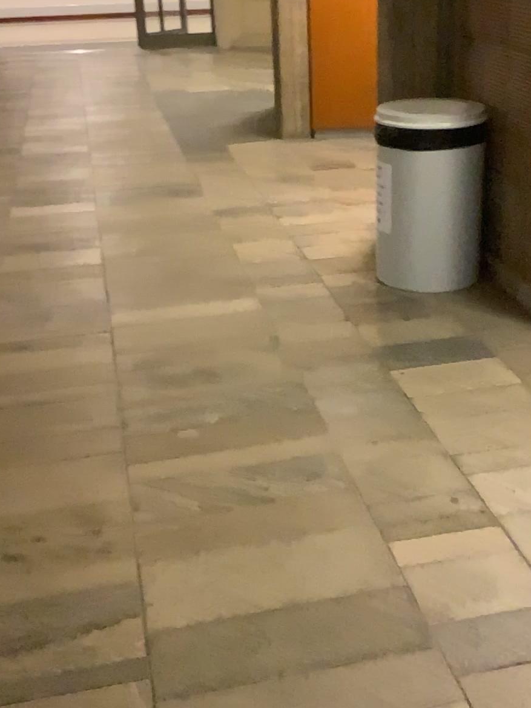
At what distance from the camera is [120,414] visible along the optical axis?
3126mm

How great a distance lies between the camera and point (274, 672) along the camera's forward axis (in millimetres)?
2074

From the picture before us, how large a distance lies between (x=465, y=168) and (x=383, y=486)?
1.62 metres

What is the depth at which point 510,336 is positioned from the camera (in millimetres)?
3520

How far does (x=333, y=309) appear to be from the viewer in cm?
382

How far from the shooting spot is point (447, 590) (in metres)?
2.28

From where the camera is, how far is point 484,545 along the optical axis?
7.95ft

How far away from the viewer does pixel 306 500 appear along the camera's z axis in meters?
2.64

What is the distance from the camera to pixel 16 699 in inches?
80.4

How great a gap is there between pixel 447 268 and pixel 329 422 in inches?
46.6

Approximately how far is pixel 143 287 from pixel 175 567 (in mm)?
1909

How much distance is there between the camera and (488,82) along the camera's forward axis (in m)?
3.88

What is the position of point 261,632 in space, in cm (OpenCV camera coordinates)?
(-1, 60, 218)

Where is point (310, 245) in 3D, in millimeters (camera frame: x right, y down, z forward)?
(212, -500, 4475)

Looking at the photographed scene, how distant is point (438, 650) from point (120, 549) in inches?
32.3

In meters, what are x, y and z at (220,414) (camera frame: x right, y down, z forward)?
(-0.14, 0.19, 3.10)
